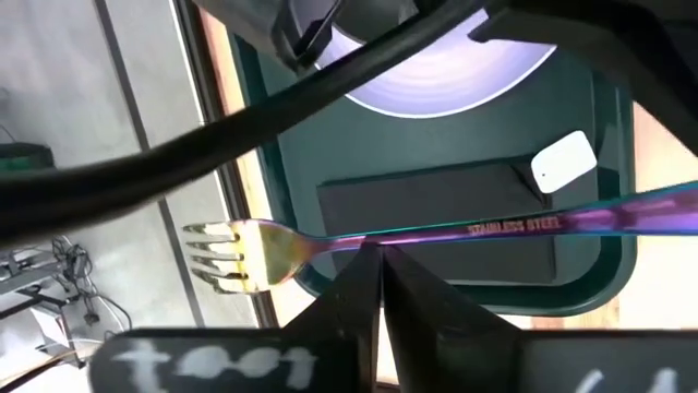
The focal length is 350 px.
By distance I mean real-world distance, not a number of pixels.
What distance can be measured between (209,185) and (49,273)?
164.2 cm

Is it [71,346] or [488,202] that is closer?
[488,202]

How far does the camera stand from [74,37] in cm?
179.4

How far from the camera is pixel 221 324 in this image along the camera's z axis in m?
1.932

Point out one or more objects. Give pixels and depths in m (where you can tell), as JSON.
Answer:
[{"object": "iridescent fork", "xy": [524, 227]}, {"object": "black napkin", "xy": [437, 202], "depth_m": 0.353}]

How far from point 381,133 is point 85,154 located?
2.288m

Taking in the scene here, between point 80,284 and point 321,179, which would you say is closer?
point 321,179

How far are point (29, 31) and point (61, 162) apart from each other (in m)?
0.729

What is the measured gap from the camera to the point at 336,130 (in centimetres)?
38.6

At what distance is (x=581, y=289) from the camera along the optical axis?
1.024ft

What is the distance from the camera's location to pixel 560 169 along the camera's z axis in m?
0.294

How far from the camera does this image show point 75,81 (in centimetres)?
188.3

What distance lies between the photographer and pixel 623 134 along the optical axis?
0.898ft

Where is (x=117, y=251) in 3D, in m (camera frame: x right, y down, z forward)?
(-1.448, 0.319, 2.166)

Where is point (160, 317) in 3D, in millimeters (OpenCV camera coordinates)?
(-1178, 724, 2168)

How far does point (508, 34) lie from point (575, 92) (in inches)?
9.14

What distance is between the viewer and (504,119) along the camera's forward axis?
1.028 ft

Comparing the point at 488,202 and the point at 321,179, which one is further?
the point at 321,179
